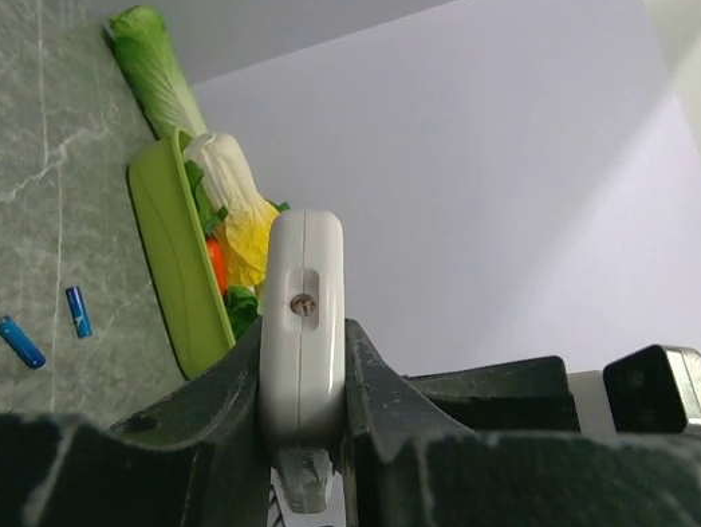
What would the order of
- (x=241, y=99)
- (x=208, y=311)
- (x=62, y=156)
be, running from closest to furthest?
(x=62, y=156) → (x=208, y=311) → (x=241, y=99)

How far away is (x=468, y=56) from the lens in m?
0.931

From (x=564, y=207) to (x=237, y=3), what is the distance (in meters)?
0.618

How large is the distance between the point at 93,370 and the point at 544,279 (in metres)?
0.689

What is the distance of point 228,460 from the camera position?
6.3 cm

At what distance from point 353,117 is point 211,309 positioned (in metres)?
0.480

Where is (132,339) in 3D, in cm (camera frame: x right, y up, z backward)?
(-22.2, -7.8, -52.4)

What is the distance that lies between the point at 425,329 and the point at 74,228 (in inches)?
21.83

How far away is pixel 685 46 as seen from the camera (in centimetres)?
93.7

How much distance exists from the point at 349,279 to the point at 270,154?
26.3cm

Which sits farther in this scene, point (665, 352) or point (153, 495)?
point (665, 352)

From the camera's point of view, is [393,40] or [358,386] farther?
[393,40]

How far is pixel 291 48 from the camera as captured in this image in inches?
37.12

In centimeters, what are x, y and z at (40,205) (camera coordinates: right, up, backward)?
(-26.3, 4.9, -43.3)

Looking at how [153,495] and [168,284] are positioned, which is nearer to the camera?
[153,495]

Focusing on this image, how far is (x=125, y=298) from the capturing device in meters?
0.536

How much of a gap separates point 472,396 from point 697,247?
80.2cm

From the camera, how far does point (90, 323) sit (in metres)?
0.454

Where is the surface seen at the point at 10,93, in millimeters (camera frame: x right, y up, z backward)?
(-293, 147, -438)

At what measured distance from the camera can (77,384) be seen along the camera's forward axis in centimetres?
40.6

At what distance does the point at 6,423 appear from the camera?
35mm

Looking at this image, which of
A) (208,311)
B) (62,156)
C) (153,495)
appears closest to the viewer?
(153,495)

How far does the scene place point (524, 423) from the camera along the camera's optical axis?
251 mm
